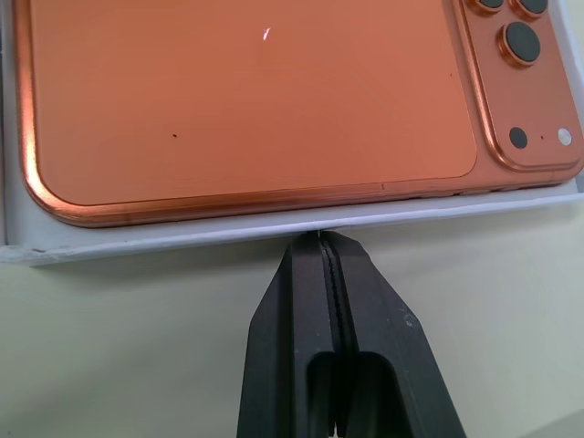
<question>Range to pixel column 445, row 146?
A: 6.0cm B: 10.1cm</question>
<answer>B</answer>
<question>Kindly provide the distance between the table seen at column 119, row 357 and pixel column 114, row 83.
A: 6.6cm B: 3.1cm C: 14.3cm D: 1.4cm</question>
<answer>A</answer>
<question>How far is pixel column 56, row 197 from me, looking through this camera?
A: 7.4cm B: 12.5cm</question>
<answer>A</answer>
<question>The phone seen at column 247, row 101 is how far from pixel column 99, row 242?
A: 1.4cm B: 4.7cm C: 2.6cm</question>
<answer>B</answer>
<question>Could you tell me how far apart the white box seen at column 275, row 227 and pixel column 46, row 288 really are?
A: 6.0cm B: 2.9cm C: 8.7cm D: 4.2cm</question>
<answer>A</answer>
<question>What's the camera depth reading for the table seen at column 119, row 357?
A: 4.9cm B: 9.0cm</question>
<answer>B</answer>
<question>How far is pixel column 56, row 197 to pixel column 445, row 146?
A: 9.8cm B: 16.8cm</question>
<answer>A</answer>
